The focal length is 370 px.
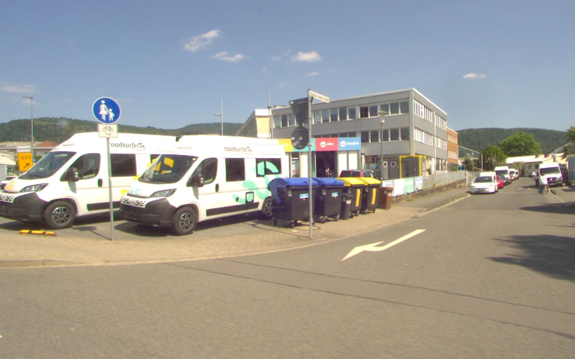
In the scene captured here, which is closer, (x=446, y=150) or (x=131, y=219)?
(x=131, y=219)

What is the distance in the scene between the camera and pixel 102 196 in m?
10.9

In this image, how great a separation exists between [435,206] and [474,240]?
11.2 m

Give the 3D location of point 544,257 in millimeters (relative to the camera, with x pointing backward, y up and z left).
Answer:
(-7080, -1435, -4925)

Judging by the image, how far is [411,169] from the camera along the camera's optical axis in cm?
4369

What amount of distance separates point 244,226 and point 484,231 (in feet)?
22.6

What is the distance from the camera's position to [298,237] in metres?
9.66

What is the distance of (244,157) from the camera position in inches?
452

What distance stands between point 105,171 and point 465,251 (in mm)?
9634

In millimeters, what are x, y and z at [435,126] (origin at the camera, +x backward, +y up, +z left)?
(-56790, 7758, -22694)

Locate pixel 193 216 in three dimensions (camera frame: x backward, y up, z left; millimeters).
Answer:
(-9990, -937, 2502)

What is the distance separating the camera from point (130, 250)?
308 inches

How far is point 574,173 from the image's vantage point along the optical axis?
40403 mm

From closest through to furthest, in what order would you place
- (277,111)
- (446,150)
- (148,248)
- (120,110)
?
(148,248)
(120,110)
(277,111)
(446,150)

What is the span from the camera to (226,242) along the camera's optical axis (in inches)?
358

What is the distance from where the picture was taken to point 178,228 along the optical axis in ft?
31.4

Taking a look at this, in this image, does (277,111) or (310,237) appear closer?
(310,237)

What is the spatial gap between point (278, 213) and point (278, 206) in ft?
0.72

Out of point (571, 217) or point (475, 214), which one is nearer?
point (571, 217)

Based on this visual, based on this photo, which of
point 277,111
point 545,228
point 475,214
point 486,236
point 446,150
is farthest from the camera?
point 446,150

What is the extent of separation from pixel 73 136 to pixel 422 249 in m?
10.8

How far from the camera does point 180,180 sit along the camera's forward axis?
956 cm

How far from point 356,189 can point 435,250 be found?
20.6 feet
